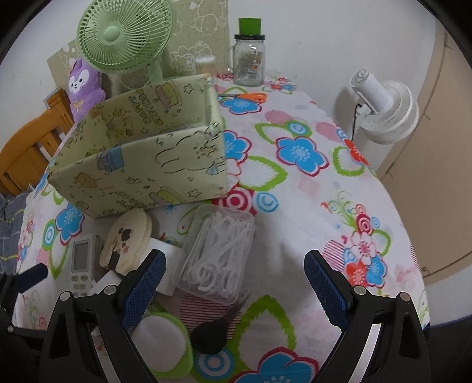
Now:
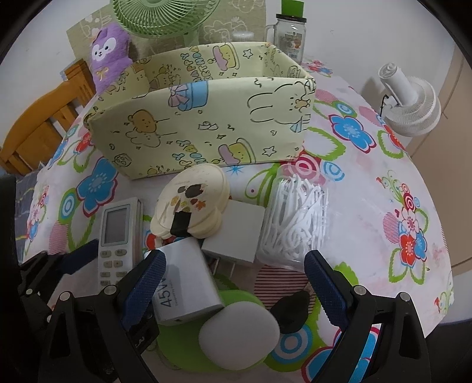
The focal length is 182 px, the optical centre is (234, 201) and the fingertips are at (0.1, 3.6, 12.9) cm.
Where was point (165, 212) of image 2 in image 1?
[108, 250]
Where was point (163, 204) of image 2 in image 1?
[108, 243]
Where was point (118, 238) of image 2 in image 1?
[82, 266]
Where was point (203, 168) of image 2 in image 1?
[135, 214]
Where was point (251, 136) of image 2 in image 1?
[171, 184]
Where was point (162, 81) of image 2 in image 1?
[117, 123]
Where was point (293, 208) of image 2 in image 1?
[209, 245]
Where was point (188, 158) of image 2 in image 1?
[129, 203]
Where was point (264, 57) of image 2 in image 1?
[205, 91]
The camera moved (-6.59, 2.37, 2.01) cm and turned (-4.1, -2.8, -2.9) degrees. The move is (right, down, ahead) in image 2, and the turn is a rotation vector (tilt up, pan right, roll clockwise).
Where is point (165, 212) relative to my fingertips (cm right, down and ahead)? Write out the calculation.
Match in image 1: (108, 250)
Lens distortion: too large to triangulate
Depth ≈ 15.0 cm
Right of the camera ≈ -6.1 cm
Down from the camera ≈ 1.0 cm
From the fingertips = (right, down, depth) − fingertips = (-6.1, 1.0, 15.0) − (0.1, 3.6, 12.9) = (-6.2, -2.6, 2.1) cm
Between the fingers? no
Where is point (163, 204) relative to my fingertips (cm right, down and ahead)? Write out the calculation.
Match in image 1: (108, 243)
Lens distortion: too large to triangulate
Depth ≈ 15.8 cm
Right of the camera ≈ -6.6 cm
Down from the camera ≈ 0.3 cm
From the fingertips = (right, down, depth) − fingertips = (-6.6, 0.3, 15.8) − (0.1, 3.6, 12.9) = (-6.7, -3.3, 2.9) cm
Between the fingers? no
